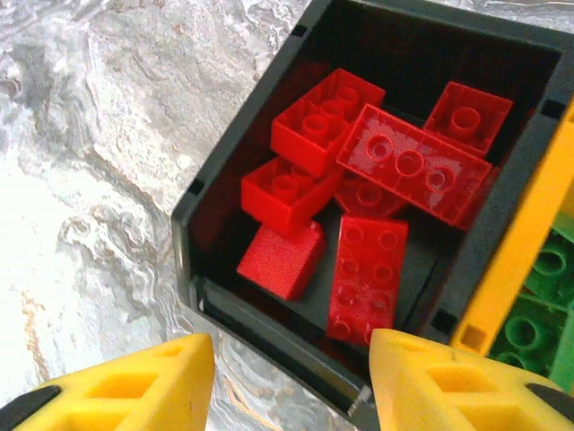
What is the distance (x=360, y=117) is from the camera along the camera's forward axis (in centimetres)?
16.7

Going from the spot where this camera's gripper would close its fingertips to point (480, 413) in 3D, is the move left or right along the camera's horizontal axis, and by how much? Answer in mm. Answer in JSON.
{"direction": "right", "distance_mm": 31}

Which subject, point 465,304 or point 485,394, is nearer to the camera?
point 485,394

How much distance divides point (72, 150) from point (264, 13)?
192 millimetres

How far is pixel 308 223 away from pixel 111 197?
0.164 m

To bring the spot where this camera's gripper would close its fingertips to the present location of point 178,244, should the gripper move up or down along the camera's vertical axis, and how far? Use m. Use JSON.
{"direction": "up", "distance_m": 0.022}

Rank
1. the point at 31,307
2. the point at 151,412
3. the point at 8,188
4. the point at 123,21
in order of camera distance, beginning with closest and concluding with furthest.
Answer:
the point at 151,412 < the point at 31,307 < the point at 8,188 < the point at 123,21

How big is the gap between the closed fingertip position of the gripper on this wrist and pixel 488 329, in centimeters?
6.7

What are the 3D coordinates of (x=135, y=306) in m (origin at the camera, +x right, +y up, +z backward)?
(-0.102, -0.061, -0.233)

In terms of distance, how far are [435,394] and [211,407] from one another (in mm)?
179

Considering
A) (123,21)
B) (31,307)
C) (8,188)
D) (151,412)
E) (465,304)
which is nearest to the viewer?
(151,412)

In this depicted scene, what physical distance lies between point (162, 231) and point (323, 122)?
0.138 metres

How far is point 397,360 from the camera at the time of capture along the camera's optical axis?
0.240ft

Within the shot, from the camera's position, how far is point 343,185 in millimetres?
196

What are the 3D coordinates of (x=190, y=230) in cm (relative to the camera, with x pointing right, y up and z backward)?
(-4.4, -0.6, -15.7)

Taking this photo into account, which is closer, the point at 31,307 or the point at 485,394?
the point at 485,394

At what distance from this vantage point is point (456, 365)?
71 mm

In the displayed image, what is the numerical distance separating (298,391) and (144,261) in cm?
13.2

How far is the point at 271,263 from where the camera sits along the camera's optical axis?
184mm

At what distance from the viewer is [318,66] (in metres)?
0.185

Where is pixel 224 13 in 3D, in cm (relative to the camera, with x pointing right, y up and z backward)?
(-5.3, 16.9, -29.0)

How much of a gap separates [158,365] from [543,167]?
137 millimetres

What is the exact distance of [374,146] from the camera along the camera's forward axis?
170 millimetres

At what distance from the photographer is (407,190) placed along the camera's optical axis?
0.166 metres

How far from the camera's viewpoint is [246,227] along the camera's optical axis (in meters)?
0.197

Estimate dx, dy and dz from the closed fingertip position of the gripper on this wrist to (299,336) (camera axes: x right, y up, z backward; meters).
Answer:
(0.004, -0.021, -0.069)

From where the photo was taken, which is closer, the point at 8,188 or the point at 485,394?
the point at 485,394
